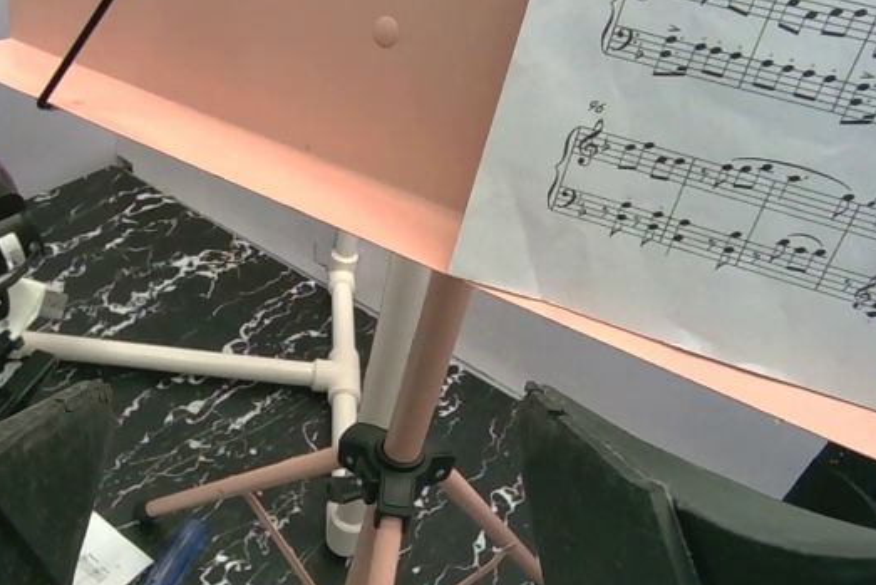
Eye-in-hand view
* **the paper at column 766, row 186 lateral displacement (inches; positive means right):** 4.3
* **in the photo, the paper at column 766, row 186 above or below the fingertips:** above
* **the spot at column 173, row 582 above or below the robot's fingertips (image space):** below
